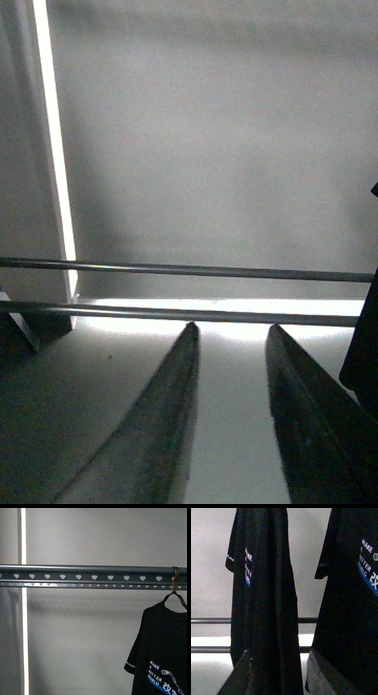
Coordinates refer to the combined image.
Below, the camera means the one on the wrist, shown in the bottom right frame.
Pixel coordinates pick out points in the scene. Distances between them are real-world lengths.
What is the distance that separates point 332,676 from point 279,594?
0.827ft

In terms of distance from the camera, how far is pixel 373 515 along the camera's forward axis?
582mm

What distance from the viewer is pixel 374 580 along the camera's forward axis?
610mm

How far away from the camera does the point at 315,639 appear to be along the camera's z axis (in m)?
0.854

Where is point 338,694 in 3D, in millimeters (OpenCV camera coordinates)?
(15, 27, 78)

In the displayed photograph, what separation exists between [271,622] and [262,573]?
0.068 metres

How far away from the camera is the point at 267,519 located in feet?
1.049

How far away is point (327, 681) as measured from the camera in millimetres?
83

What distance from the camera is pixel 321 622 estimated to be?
0.823 meters

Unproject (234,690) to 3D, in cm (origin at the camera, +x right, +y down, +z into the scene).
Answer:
(-1.5, 2.6, 7.7)

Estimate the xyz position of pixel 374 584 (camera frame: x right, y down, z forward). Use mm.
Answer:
(200, -37, 612)

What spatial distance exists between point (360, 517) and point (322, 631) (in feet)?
1.187

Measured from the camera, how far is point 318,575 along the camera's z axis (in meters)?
0.765

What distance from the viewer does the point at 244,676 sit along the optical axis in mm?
86

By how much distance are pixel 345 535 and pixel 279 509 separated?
1.308ft

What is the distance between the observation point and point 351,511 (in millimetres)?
642
